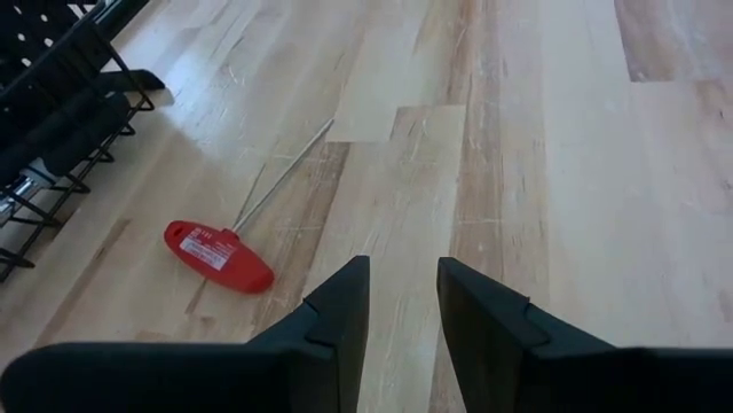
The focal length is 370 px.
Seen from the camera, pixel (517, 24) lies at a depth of 265 mm.
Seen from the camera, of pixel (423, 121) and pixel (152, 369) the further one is pixel (423, 121).
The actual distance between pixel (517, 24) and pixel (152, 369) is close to 301 mm.
